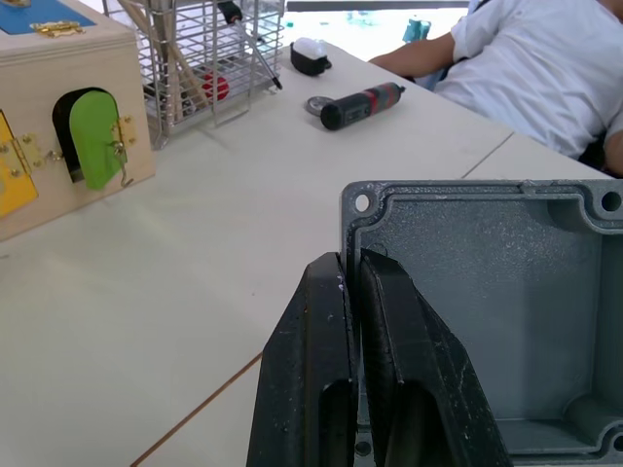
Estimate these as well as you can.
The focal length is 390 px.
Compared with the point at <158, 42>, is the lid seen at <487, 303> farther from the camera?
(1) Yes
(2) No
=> 2
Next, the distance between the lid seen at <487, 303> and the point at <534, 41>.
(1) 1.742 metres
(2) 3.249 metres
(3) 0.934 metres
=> 3
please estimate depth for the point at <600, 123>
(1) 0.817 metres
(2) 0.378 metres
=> 1
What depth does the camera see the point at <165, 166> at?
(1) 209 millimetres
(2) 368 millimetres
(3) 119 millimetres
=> 2
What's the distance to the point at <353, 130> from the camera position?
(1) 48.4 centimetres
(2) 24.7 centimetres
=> 1
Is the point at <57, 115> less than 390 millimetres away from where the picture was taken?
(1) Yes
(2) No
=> 1
